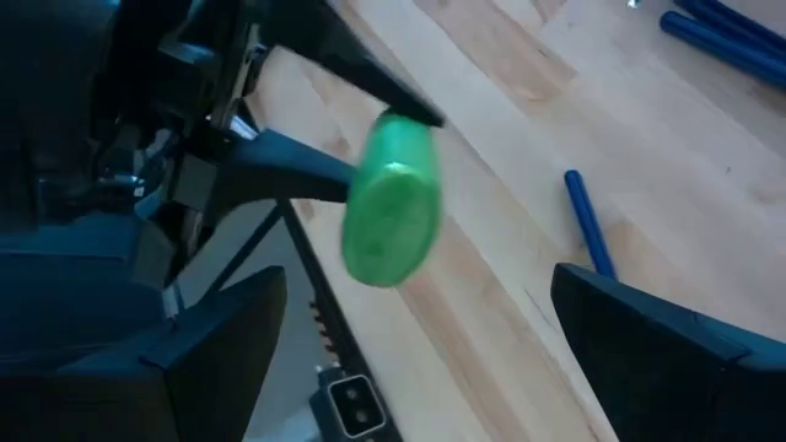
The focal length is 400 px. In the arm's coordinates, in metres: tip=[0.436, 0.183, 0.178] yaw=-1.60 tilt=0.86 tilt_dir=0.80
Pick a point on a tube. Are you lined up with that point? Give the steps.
Tube: pixel (392, 201)
Where the gripper would land if lowered straight down: (603, 291)
Gap right in the image ≈ -0.004 m
Gap up in the image ≈ 0.023 m
Image right, in the arm's axes = (cos(yaw), sin(yaw)) = (cos(-1.60), sin(-1.60)) = (-0.029, -1.000)
Image up, in the arm's axes = (-sin(yaw), cos(yaw)) = (1.000, -0.029)
Move = gap right · image right + gap up · image up = -0.004 · (-0.029, -1.000) + 0.023 · (1.000, -0.029) = (0.023, 0.003) m
Goal = tip + move = (0.436, 0.183) + (0.023, 0.003) = (0.459, 0.186) m
Distance to move = √(0.023² + 0.003²) = 0.023 m
Lined up (within 0.02 m)? 0.023 ≥ 0.02, so no
